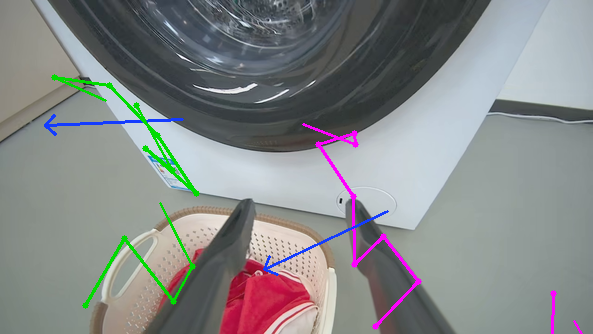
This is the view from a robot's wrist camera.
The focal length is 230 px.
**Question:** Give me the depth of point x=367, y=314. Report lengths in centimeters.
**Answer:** 36.5

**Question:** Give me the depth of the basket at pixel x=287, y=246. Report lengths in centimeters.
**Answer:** 37.7

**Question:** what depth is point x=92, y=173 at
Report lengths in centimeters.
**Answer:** 66.2

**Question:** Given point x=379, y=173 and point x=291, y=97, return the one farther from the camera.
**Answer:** point x=379, y=173

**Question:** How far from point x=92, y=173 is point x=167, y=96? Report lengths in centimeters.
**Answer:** 55.8

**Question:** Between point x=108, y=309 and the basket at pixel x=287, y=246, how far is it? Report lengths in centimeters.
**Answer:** 25.1

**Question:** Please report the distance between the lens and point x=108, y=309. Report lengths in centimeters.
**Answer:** 28.2

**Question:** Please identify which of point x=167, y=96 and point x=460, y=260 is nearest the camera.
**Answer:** point x=167, y=96

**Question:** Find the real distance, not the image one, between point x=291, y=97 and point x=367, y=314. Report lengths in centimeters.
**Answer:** 35.5

